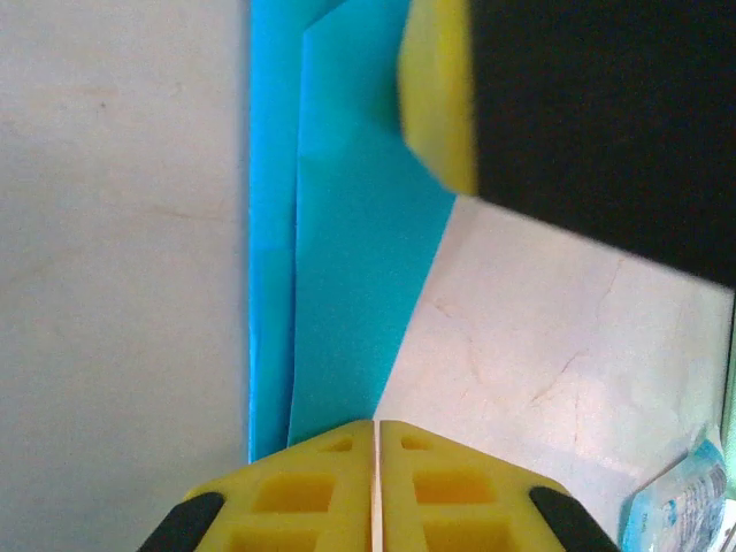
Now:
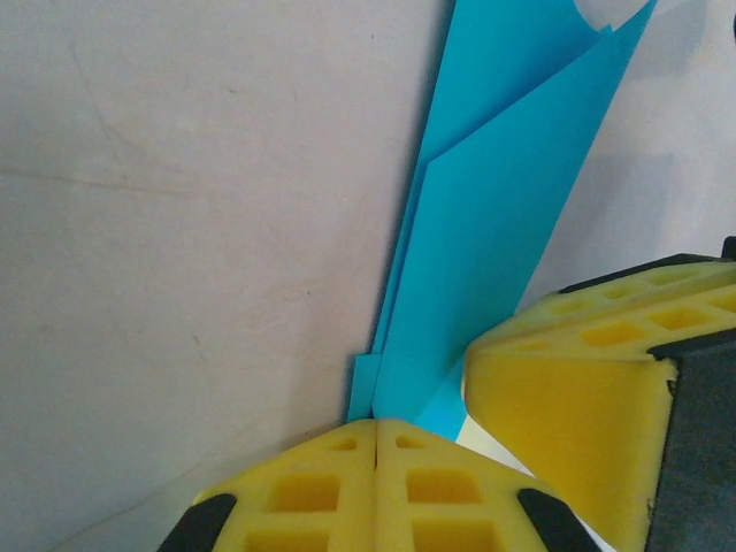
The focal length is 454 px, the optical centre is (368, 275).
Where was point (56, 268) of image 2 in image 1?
out of view
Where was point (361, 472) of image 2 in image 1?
on the gripper
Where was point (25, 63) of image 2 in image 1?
out of view
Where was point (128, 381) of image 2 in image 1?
out of view
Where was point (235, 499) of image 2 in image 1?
on the gripper
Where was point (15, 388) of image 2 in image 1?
out of view
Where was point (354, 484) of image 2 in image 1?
on the gripper
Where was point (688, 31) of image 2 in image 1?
out of view
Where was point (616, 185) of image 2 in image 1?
hidden
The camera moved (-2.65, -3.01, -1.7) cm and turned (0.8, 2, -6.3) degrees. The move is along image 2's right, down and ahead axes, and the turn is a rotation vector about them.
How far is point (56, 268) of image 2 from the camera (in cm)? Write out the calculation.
In image 1: out of view, so can't triangulate
Estimated depth ≈ 5.3 cm
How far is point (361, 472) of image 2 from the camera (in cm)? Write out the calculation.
In image 1: it moves with the camera, so can't triangulate
Estimated depth ≈ 6.9 cm
